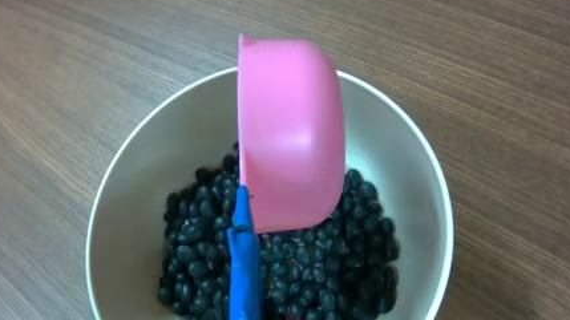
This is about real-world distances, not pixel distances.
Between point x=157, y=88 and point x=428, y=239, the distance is 27 cm.
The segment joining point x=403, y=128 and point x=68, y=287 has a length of 27 cm.
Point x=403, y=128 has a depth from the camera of 20 cm.
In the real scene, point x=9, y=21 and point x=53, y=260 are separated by 29 cm, point to point.
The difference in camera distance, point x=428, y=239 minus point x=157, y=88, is -17 cm.
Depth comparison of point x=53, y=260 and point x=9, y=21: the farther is point x=9, y=21.
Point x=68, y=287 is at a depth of 31 cm.
